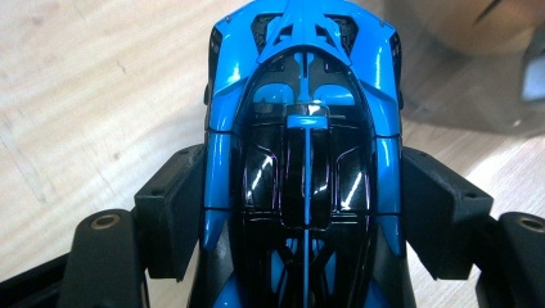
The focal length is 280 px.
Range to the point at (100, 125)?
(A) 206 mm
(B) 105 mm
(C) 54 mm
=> A
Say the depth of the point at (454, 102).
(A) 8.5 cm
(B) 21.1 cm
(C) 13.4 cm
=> B
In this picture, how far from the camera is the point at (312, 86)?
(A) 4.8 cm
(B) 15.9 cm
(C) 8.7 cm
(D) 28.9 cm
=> C
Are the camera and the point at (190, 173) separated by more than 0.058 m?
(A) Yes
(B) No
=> A
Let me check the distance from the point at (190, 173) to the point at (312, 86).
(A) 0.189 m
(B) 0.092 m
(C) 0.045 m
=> C
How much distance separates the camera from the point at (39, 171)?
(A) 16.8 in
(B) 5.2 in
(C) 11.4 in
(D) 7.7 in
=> D
